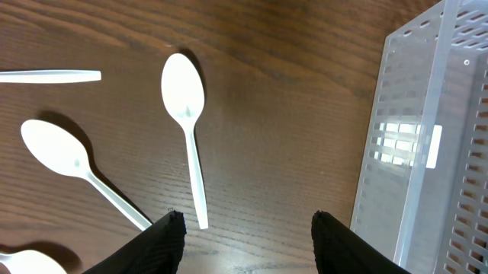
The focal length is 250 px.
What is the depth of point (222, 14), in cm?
23.0
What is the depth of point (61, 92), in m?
0.226
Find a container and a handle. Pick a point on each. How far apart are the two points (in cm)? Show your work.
Container: pixel (443, 211), depth ≈ 26.4 cm
Handle: pixel (194, 164), depth ≈ 24.1 cm
Offset across the image ≈ 26.9 cm
Depth offset = 26.4 − 24.1 = 2.3 cm
Total distance = √(offset across the image² + depth offset²) = √(26.9² + 2.3²) = 27.0 cm
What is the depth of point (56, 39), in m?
0.222
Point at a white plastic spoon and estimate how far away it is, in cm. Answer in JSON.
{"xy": [26, 262], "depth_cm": 23.5}
